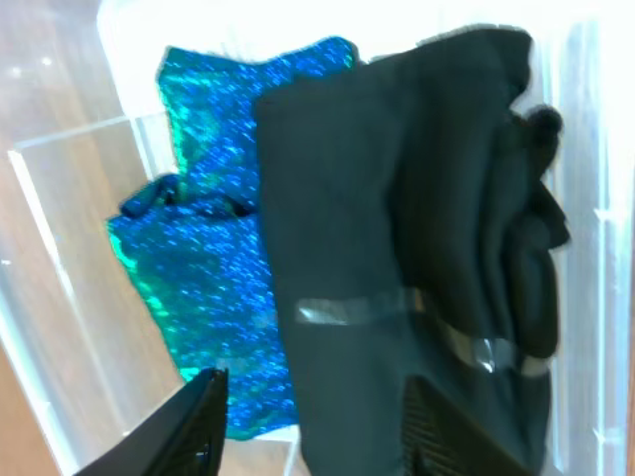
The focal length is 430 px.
(1) Estimate how far the spot at column 3, row 239 lies from the spot at column 29, row 48 in the physical scene. [inches] No need to be exact.
Solution: About 4 inches.
(2) the spot at column 3, row 239 further from lens than the spot at column 150, row 155
Yes or no?
Solution: No.
(3) Range to the spot at column 85, row 349 in inches? No need to be exact.
Solution: About 10 inches.
(4) Which is the far one, the spot at column 1, row 25 or the spot at column 163, row 431?
Solution: The spot at column 1, row 25.
(5) please estimate depth for the spot at column 582, row 89
[inches] No need to be exact.
Solution: About 9 inches.
(6) the depth at the spot at column 29, row 48 in inches? No need to be exact.
Solution: About 9 inches.
